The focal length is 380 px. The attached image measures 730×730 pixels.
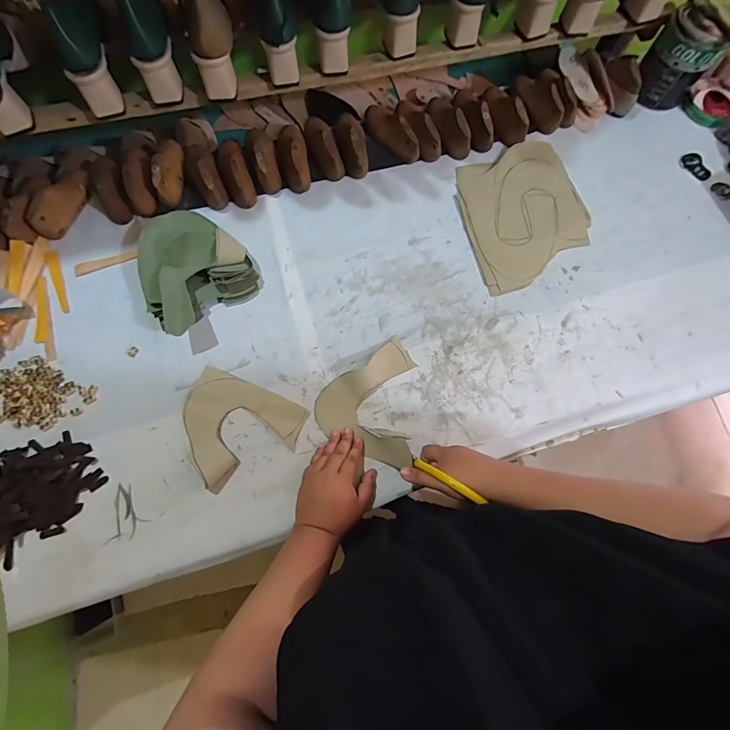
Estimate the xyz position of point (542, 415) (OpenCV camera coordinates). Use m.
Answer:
(0.277, 0.079, 0.595)

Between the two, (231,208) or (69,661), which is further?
(69,661)

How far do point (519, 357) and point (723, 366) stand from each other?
32.4cm

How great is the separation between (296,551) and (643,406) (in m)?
0.559

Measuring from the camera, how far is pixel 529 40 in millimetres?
657

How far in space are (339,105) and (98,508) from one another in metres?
0.952

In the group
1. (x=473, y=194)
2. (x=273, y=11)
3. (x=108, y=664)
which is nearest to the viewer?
(x=273, y=11)

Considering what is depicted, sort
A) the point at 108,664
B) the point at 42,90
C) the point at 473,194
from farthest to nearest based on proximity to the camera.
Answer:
the point at 108,664 > the point at 42,90 > the point at 473,194

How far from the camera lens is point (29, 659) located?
1.133 m

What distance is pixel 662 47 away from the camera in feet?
2.251

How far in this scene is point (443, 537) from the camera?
11.90 inches

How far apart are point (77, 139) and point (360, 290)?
2.517 ft

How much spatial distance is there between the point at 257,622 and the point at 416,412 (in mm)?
340

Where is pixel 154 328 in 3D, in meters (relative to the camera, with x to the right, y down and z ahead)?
(-0.344, -0.060, 0.622)

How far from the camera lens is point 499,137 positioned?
0.730m

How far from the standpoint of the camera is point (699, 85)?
738 mm

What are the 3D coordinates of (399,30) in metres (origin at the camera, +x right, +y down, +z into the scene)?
(0.054, -0.530, 0.602)

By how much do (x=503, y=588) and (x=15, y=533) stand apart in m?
0.657

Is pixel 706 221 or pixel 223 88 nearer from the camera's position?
pixel 223 88

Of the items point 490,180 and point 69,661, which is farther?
point 69,661

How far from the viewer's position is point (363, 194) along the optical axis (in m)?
0.701

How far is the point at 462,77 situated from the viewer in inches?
37.42

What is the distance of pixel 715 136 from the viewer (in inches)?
28.68
